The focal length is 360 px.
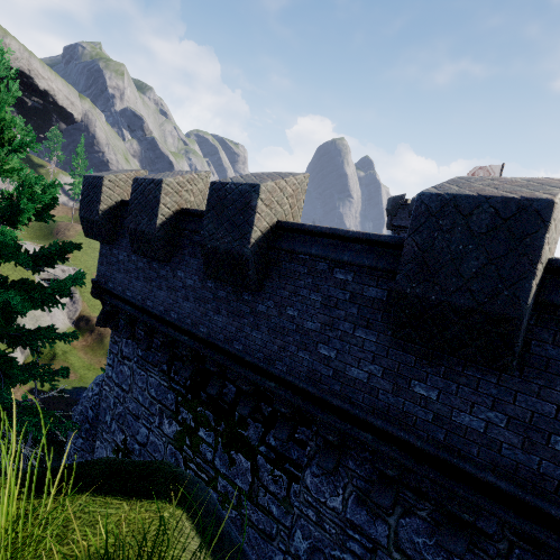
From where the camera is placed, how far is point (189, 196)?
27.7 ft

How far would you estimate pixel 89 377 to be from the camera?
40458 mm

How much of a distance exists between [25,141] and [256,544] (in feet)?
35.7

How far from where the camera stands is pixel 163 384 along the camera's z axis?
9.24 metres

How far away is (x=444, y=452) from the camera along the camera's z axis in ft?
14.0

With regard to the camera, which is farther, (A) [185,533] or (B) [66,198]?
(B) [66,198]

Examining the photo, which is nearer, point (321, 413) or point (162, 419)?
point (321, 413)

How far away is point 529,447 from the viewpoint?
3780 mm

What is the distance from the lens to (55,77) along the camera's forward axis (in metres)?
81.6

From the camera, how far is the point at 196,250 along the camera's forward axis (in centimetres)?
780

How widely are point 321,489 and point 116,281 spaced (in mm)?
7617

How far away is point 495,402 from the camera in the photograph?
4.01 metres

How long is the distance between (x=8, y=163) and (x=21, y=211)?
47.5 inches

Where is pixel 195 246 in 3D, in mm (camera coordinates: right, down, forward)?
(-1819, -717, 7834)

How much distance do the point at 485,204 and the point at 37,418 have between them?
34.4 feet

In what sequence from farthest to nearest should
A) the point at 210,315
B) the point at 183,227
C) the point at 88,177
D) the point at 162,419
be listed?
1. the point at 88,177
2. the point at 162,419
3. the point at 183,227
4. the point at 210,315

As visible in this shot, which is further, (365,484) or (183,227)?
(183,227)

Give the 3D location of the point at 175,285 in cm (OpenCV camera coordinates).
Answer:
(-238, 14, 825)

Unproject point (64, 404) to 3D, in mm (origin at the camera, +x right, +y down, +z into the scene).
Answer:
(-19046, 11058, 31564)

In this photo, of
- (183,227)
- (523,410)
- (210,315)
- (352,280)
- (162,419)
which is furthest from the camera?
(162,419)

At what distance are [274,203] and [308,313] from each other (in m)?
2.00

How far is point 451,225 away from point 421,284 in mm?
727

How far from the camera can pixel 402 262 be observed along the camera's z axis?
169 inches
